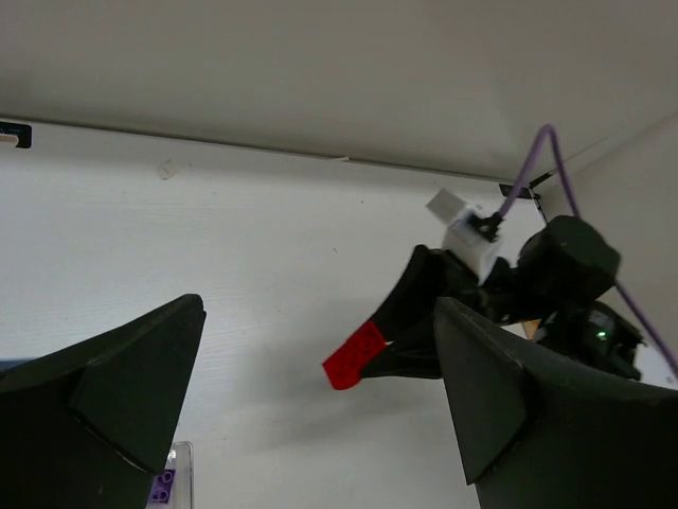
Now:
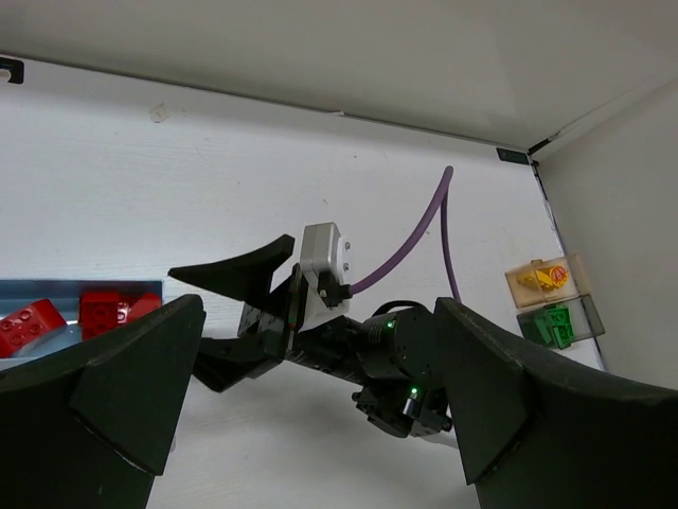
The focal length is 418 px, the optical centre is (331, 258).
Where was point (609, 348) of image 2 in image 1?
hidden
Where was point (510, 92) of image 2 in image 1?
[512, 132]
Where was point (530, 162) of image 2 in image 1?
[532, 196]
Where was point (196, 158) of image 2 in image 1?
[205, 213]
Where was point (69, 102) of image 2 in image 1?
[76, 163]
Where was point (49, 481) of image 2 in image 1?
on the gripper
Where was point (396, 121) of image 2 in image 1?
[400, 163]
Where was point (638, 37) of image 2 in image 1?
[635, 78]
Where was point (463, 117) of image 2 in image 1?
[466, 156]
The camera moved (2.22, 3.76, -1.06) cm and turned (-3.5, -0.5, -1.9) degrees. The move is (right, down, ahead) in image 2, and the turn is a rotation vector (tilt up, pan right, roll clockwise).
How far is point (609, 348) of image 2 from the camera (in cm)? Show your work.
Match in image 1: hidden, so can't triangulate
Estimated depth: about 93.0 cm
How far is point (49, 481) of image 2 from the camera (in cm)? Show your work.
Match in image 1: it moves with the camera, so can't triangulate
Estimated depth: about 7.3 cm
